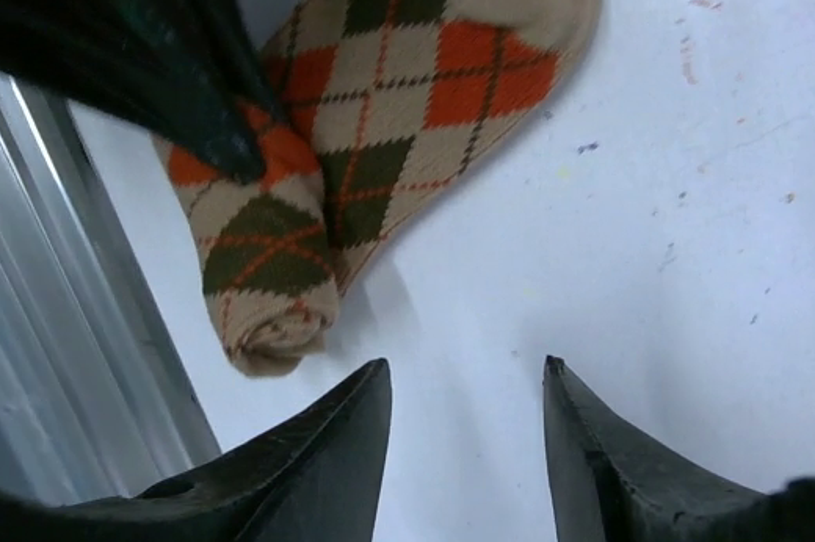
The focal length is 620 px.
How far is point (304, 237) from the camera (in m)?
0.19
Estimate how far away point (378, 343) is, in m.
0.23
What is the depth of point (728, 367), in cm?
20.6
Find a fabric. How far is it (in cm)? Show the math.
Location: (402, 88)
Edge pixels: (286, 27), (457, 181)
Apparent size = √((457 − 286)² + (181 − 27)²) = 230 px
True size ≈ 7.2 cm
Depth = focal length × true size ÷ apparent size = 620 × 7.2 ÷ 230 = 19.4 cm
